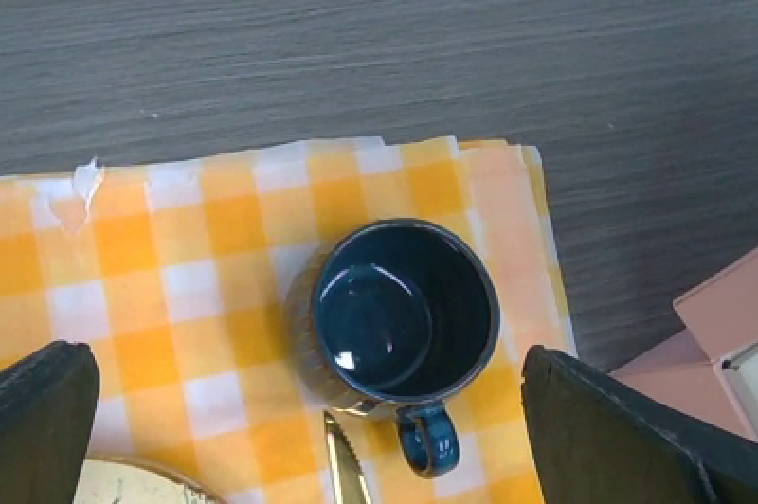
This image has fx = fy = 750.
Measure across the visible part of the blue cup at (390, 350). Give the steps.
True size ~ 8.3 cm
Endpoints: (344, 412), (469, 248)
Apparent size = sqrt((469 - 344)**2 + (412 - 248)**2) = 206 px
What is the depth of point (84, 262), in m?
0.33
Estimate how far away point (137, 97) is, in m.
0.35
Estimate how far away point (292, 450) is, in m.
0.33
